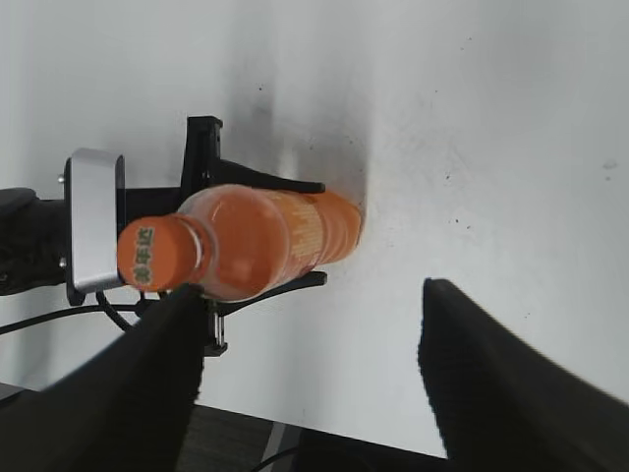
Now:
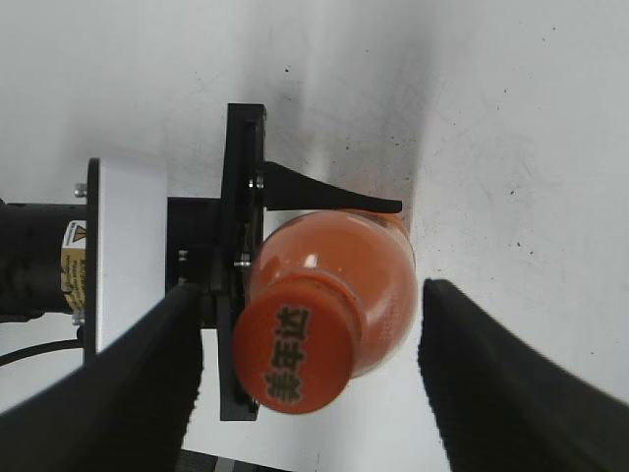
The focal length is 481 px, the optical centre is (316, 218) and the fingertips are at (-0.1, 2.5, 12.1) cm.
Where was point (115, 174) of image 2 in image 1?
[81, 166]
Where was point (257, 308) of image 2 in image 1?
[129, 230]
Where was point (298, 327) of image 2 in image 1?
[147, 239]
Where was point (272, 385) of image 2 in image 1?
[136, 275]
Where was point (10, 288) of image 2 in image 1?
[40, 259]
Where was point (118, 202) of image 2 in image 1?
[83, 184]
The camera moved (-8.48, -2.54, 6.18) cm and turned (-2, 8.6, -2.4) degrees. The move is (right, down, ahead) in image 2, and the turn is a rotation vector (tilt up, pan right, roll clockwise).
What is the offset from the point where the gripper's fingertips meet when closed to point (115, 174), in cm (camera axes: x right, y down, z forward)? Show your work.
Match in image 1: (81, 166)
Lens distortion: small
Without the rotation = (81, 166) rotated by (2, -8.6, 2.4) degrees = (-15, 131)
Disparity in x = -15 - 115 = -130 px
Pixels from centre = -15 - 316 = -331 px
Depth = (focal length × move right - pixels from centre × move ahead) / disparity = (481 × (-8.48) - (-331) × 6.18) / (-130) = (-4078.88 - (-2045.58)) / (-130) = -2033.3 / (-130) = 15.6 cm
Right of the camera = (x - centre x) × depth / focal length = (115 - 316) × 15.6 / 481 = -6.5 cm
Down from the camera = (y - centre y) × depth / focal length = (174 - 218) × 15.6 / 481 = -1.4 cm
From the fingertips = (right, down, depth) - fingertips = (-6.5, -1.4, 15.6) - (-0.1, 2.5, 12.1) = (-6.4, -3.9, 3.5) cm
If I closed now, would that point be between the fingertips? no
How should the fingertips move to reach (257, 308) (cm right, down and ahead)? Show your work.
Match in image 1: (129, 230)
Lens distortion: small
Without the rotation = (129, 230) rotated by (2, -8.6, 2.4) degrees = (40, 203)
Disparity in x = 40 - 257 = -217 px
Pixels from centre = 40 - 316 = -276 px
Depth = (focal length × move right - pixels from centre × move ahead) / disparity = (481 × (-8.48) - (-276) × 6.18) / (-217) = (-4078.88 - (-1705.68)) / (-217) = -2373.2 / (-217) = 10.9 cm
Right of the camera = (x - centre x) × depth / focal length = (257 - 316) × 10.9 / 481 = -1.3 cm
Down from the camera = (y - centre y) × depth / focal length = (308 - 218) × 10.9 / 481 = 2.0 cm
From the fingertips = (right, down, depth) - fingertips = (-1.3, 2.0, 10.9) - (-0.1, 2.5, 12.1) = (-1.2, -0.5, -1.2) cm
If I closed now, would that point be between the fingertips? yes
